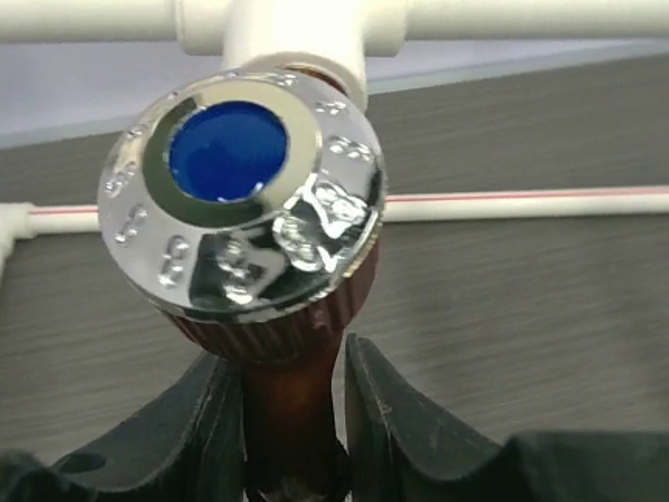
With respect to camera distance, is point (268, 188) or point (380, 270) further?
point (380, 270)

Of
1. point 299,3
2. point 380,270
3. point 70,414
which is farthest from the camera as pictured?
point 380,270

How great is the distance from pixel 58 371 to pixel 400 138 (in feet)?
1.335

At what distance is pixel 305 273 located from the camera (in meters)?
0.081

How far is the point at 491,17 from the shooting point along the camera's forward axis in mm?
168

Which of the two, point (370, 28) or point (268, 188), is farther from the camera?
point (370, 28)

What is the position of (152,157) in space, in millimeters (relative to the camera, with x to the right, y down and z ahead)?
(-27, -14, 89)

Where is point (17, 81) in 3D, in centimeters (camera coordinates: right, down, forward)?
(-32.2, -17.3, 60.8)

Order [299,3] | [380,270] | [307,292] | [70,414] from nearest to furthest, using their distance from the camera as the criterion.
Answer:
[307,292] → [299,3] → [70,414] → [380,270]

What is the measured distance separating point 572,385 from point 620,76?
15.62 inches

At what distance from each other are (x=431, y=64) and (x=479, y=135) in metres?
0.117

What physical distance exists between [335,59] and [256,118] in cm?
5.8

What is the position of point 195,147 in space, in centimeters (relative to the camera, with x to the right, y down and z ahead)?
(-2.0, -1.5, 8.9)

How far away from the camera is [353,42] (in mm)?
156

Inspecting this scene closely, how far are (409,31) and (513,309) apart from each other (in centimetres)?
42.1

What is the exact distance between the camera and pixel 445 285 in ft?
1.844

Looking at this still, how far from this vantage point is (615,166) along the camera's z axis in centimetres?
64.4

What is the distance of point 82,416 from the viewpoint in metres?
0.482

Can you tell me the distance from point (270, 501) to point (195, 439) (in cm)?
5.4

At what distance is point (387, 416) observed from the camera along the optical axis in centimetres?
9.0

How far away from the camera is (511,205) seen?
0.586m

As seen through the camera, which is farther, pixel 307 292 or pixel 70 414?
pixel 70 414

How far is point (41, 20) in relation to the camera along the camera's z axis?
16.4 cm
